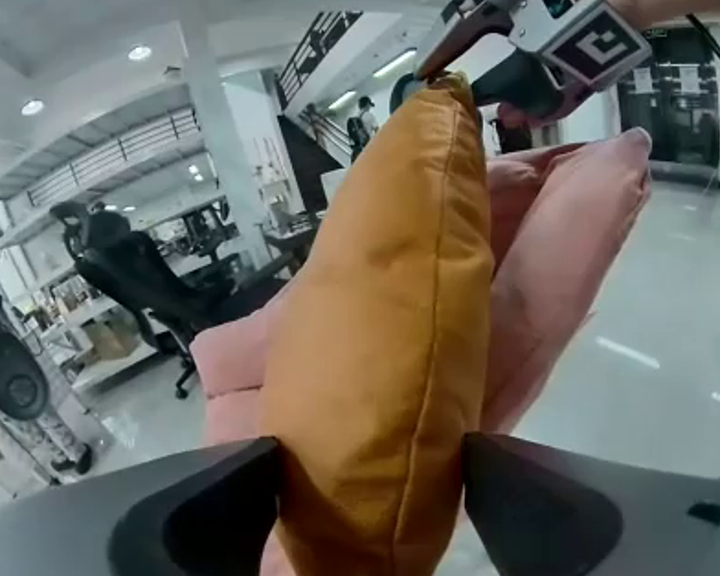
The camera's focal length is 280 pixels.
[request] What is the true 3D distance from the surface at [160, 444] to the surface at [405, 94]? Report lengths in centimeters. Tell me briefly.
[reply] The distance of the surface at [160, 444] from the surface at [405, 94] is about 195.5 centimeters.
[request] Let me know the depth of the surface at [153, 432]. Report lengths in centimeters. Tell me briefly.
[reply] From where the picture was taken, the surface at [153, 432] is about 126.1 centimeters away.
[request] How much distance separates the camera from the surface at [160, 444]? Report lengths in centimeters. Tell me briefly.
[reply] The surface at [160, 444] is at a depth of 116.6 centimeters.
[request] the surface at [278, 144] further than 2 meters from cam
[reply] Yes
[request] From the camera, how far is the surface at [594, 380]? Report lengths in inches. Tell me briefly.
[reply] The depth of the surface at [594, 380] is 37.3 inches.
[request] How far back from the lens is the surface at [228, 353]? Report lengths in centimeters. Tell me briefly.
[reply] The surface at [228, 353] lies at roughly 63.3 centimeters from the camera.
